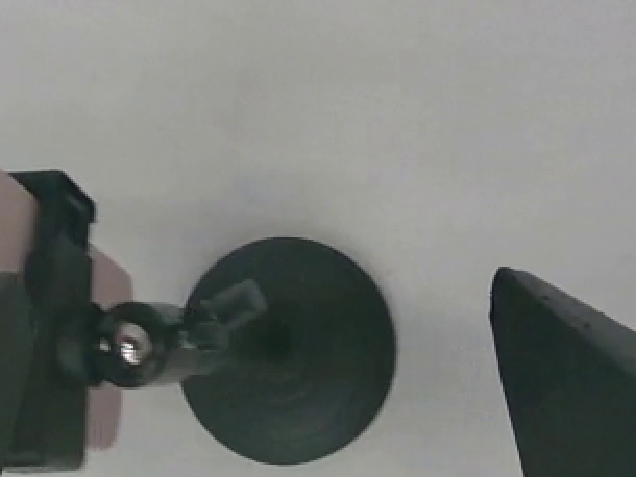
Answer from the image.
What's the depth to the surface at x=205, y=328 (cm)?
26.8 cm.

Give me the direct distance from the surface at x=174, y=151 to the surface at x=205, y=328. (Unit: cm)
20.0 cm.

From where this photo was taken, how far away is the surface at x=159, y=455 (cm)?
42.3 cm.

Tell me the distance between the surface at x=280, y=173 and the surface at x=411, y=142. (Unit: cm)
7.1 cm.

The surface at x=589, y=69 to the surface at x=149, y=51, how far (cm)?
23.9 cm.

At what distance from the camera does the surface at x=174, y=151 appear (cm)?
44.7 cm.

